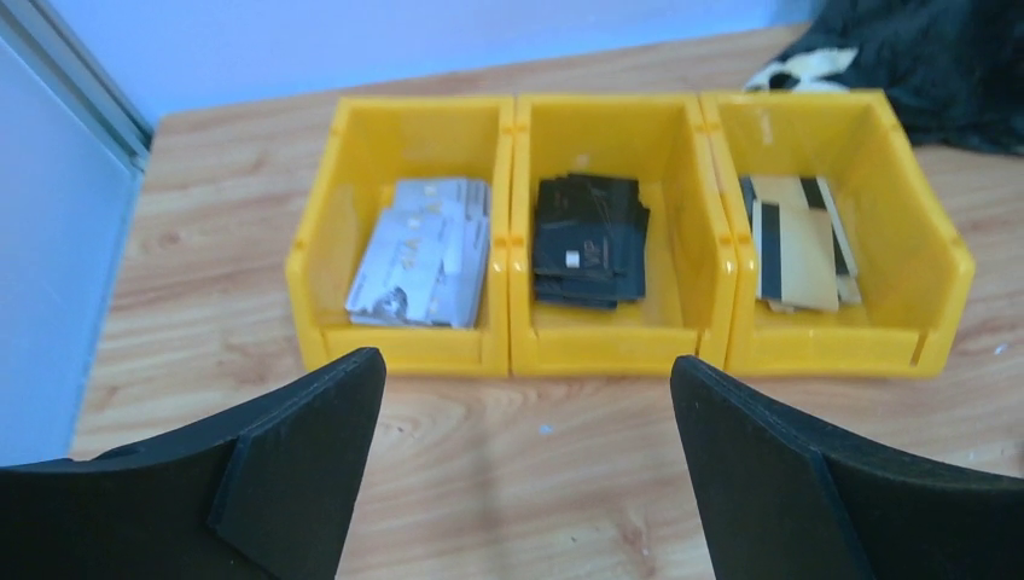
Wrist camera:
the yellow three-compartment tray at (684, 141) length estimate:
36 cm
the yellow three-compartment tray at (684, 141) distance from viewpoint:
34 cm
